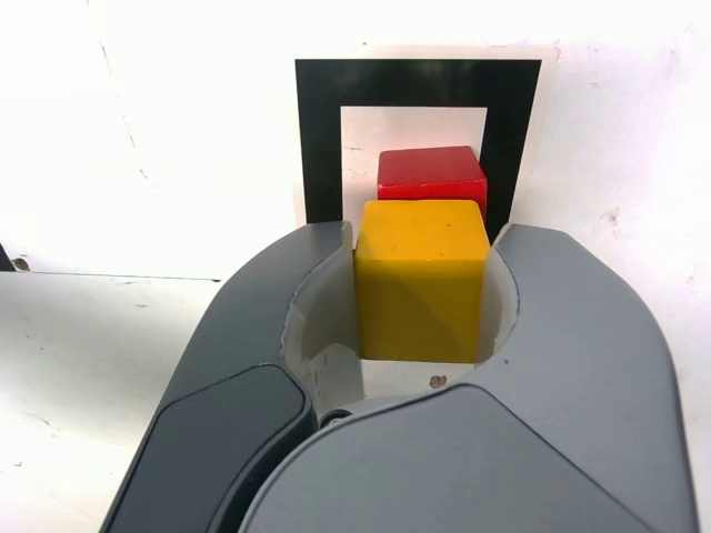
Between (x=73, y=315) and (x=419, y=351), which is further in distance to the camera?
(x=73, y=315)

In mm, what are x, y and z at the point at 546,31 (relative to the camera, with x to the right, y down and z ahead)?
(73, -89, 163)

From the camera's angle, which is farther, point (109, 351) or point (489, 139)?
point (109, 351)

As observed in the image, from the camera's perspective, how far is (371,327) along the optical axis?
12.6 cm

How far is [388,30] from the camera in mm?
166

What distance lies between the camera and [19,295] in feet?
0.834

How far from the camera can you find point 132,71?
0.180 m

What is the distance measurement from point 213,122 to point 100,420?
250mm

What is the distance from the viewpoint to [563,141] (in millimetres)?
185

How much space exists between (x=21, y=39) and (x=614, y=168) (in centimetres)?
25.6

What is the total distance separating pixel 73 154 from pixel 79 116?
20mm

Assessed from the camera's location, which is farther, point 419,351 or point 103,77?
point 103,77

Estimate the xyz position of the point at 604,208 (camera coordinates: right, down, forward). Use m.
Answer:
(0.117, -0.027, 0.200)

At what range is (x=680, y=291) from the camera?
0.729 feet

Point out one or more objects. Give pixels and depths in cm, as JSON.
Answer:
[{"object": "yellow cube", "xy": [421, 278], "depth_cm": 11.8}]

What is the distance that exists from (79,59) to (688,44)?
241 mm

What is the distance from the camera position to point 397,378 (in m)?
0.268

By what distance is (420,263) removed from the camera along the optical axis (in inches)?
4.63
